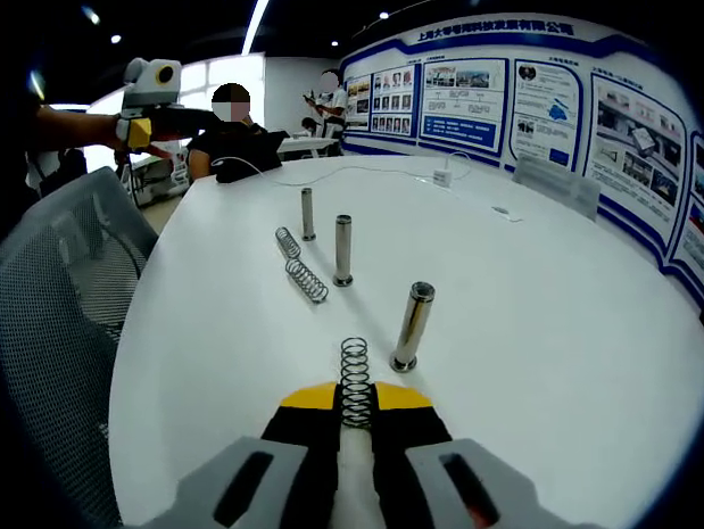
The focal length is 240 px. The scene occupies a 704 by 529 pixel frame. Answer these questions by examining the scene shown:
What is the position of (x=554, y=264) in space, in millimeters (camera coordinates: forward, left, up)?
(243, -278, 3)

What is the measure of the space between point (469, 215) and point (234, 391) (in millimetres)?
399

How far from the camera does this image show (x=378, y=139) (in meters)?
3.419

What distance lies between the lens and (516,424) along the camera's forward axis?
0.293 ft

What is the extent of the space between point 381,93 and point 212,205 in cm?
364.8

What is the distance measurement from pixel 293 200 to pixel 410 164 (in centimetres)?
58.5

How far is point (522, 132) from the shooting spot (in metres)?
1.482

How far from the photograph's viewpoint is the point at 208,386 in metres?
0.112

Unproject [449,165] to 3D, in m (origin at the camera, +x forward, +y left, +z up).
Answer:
(0.907, -0.416, 0.428)

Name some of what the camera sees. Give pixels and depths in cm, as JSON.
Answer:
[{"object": "spring", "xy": [354, 371], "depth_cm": 13.0}]

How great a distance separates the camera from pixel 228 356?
13.2cm

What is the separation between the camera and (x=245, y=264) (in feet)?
0.735

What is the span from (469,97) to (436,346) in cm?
271.2

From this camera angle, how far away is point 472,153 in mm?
2069

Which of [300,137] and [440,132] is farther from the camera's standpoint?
[300,137]

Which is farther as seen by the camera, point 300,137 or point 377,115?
point 377,115

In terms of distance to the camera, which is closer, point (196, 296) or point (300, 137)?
point (196, 296)

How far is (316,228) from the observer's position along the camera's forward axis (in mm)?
297
